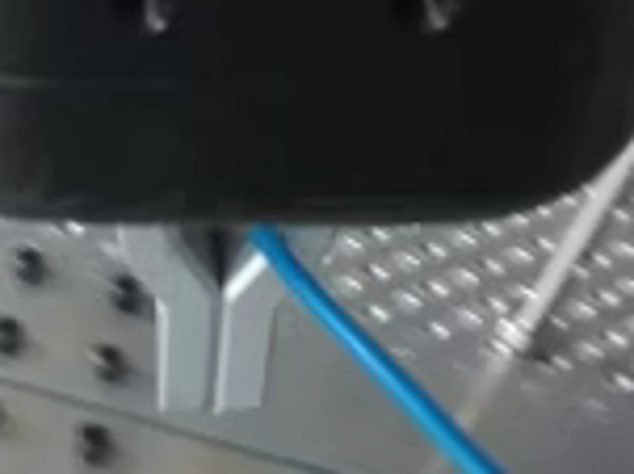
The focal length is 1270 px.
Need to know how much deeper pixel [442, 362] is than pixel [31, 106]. 12.6 inches.
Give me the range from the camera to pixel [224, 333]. 6.2 inches.
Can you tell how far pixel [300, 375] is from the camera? 15.0 inches.
